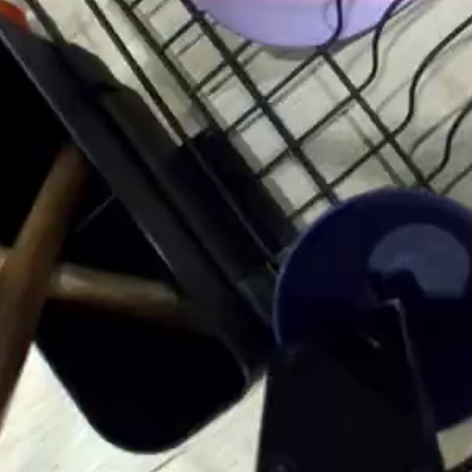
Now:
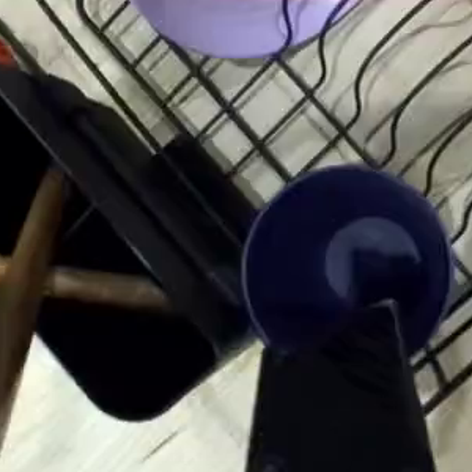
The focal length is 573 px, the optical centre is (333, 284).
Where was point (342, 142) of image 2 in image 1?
[387, 148]
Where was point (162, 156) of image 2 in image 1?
[189, 148]
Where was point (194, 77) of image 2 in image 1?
[228, 66]
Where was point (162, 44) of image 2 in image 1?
[195, 28]
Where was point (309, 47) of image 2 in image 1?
[359, 42]
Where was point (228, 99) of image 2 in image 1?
[264, 93]
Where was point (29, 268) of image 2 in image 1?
[32, 262]
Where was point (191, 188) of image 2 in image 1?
[219, 185]
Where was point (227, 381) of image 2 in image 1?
hidden
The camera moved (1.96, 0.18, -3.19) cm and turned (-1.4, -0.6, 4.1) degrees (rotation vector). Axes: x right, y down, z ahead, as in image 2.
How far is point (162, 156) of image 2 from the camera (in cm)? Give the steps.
In image 1: (189, 148)
Lens distortion: small
Corrected for the turn = (189, 148) rotated by (1.4, 0.6, -4.1) degrees = (185, 144)
Shift in x = 185 − 162 = 23 px
Pixels from centre = 185 − 333 = -148 px
Depth = (focal length × move right − pixels from centre × move ahead) / shift = (573 × 1.96 − (-148) × (-3.19)) / 23 = (1123.08 − 472.12) / 23 = 650.96 / 23 = 28.3 cm
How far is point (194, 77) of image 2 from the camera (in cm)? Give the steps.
In image 1: (228, 66)
Lens distortion: small
Corrected for the turn = (228, 66) rotated by (1.4, 0.6, -4.1) degrees = (217, 58)
Shift in x = 217 − 194 = 23 px
Pixels from centre = 217 − 333 = -116 px
Depth = (focal length × move right − pixels from centre × move ahead) / shift = (573 × 1.96 − (-116) × (-3.19)) / 23 = (1123.08 − 370.04) / 23 = 753.04 / 23 = 32.7 cm
